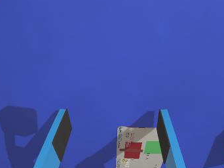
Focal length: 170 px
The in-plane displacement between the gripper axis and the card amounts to 24 mm right and 53 mm down.
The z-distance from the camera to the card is 163 mm.
